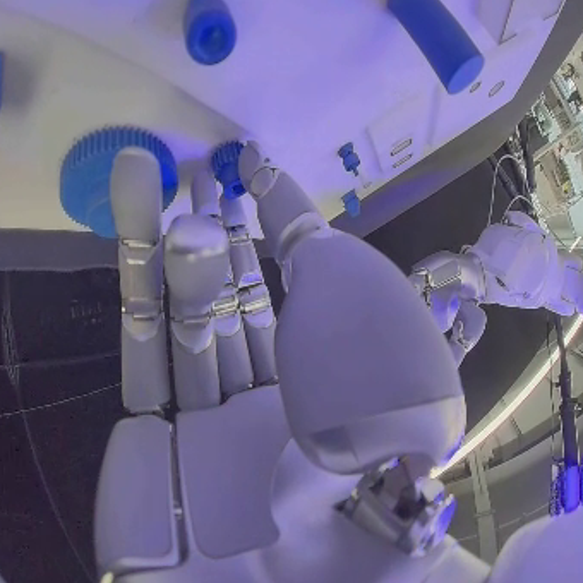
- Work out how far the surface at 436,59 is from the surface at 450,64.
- 0.6 centimeters
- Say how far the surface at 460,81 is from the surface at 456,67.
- 0.7 centimeters
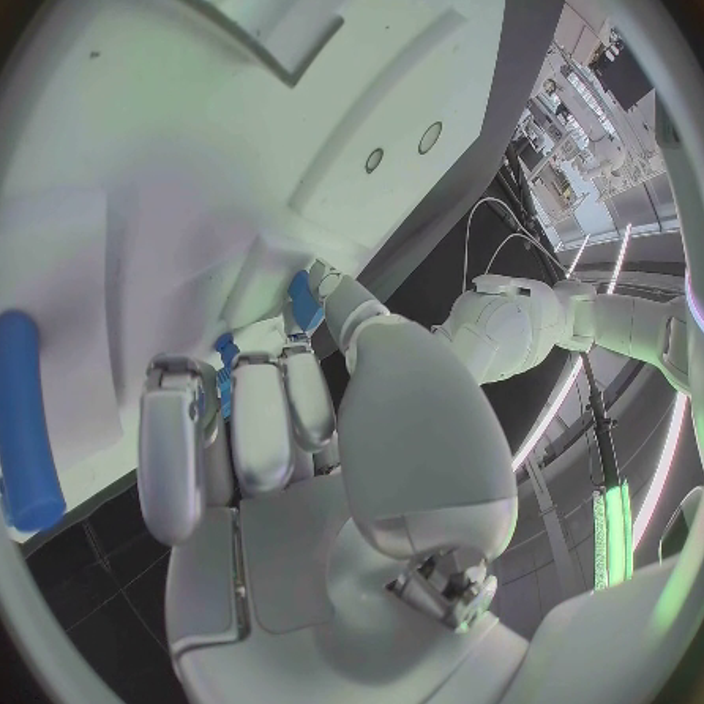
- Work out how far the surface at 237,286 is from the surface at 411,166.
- 13.1 centimeters
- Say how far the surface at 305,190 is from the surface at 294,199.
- 0.7 centimeters
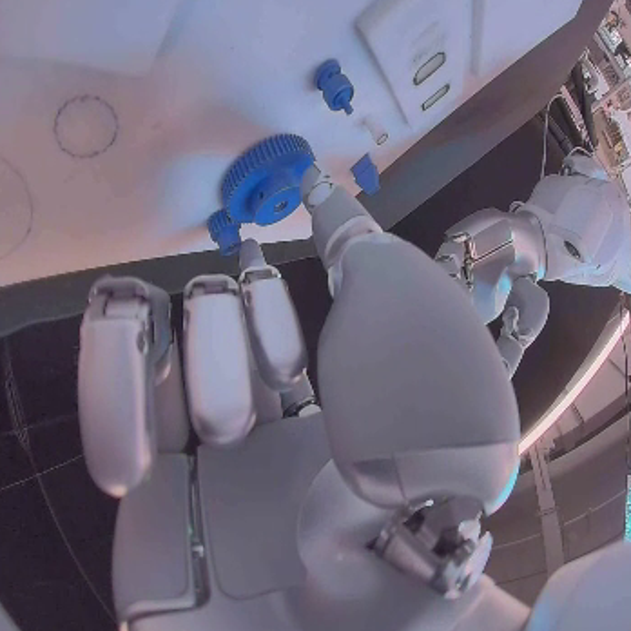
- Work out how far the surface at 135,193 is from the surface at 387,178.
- 26.8 centimeters
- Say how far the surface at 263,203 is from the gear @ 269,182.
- 1.1 centimeters
